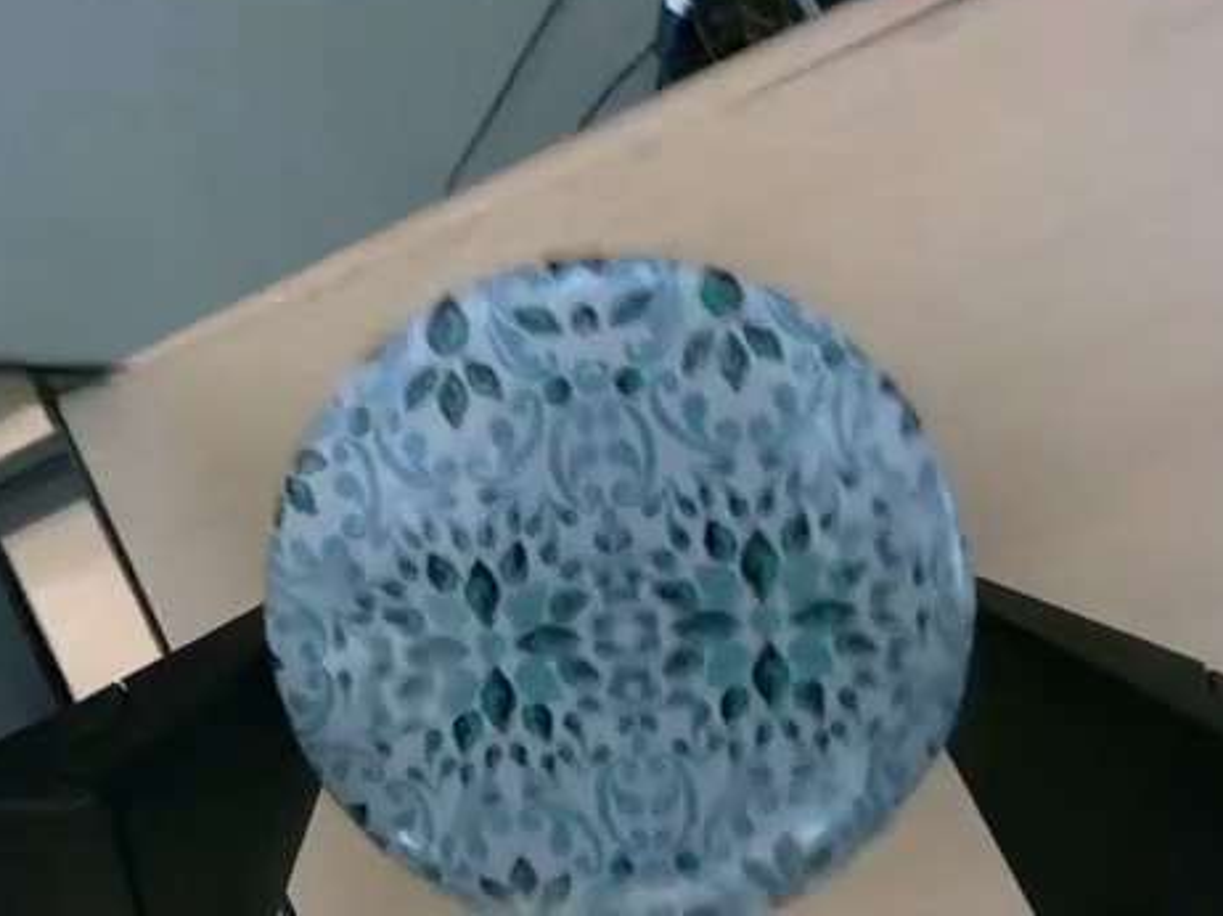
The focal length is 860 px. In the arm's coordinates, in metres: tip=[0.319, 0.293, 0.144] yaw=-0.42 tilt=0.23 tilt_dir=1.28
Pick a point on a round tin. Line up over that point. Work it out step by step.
Round tin: at (631, 586)
Going straight down, the gripper lands at: (621, 597)
Gap right in the picture ≈ 0.000 m
Gap up in the picture ≈ 0.011 m
Picture right, in the arm's axes = (cos(yaw), sin(yaw)) = (cos(-0.42), sin(-0.42)) = (0.913, -0.408)
Picture up, in the arm's axes = (-sin(yaw), cos(yaw)) = (0.408, 0.913)
Move = gap right · picture right + gap up · picture up = 0.000 · (0.913, -0.408) + 0.011 · (0.408, 0.913) = (0.004, 0.010) m
Goal = tip + move = (0.319, 0.293) + (0.004, 0.010) = (0.323, 0.303) m
Length of the move = √(0.004² + 0.010²) = 0.011 m
Lined up already (within 0.02 m)? 0.011 < 0.02, so yes
